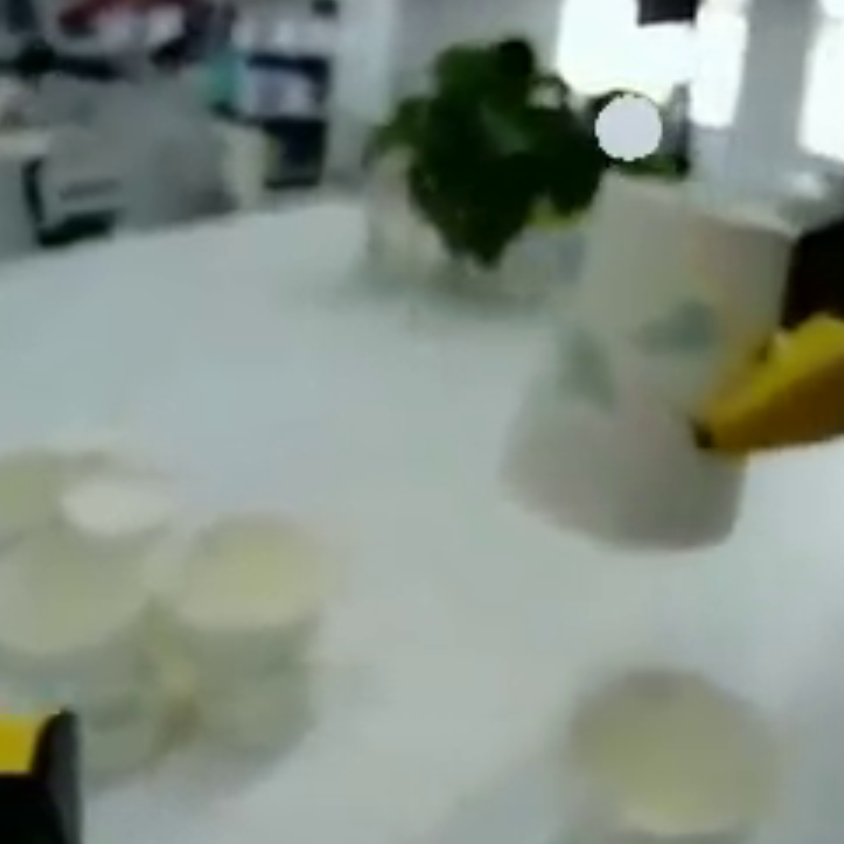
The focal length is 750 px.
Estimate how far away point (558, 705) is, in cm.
32.8
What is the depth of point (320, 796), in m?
0.268
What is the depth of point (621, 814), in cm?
18.9
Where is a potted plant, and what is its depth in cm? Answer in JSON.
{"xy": [485, 159], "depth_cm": 78.4}
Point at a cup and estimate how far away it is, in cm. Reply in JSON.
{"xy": [681, 288], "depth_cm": 17.1}
